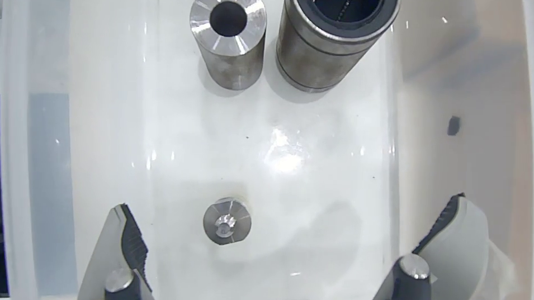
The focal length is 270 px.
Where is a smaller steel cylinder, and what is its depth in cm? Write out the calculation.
Location: (227, 19)
Endpoints: (191, 32), (264, 38)
Size in pixels = √((264 − 191)² + (38 − 32)²) = 73 px
True size ≈ 3.6 cm
Depth = focal length × true size ÷ size in pixels = 270 × 3.6 ÷ 73 = 13.3 cm
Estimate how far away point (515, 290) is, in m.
0.103
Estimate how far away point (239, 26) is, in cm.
13.6
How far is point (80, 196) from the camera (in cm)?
17.4
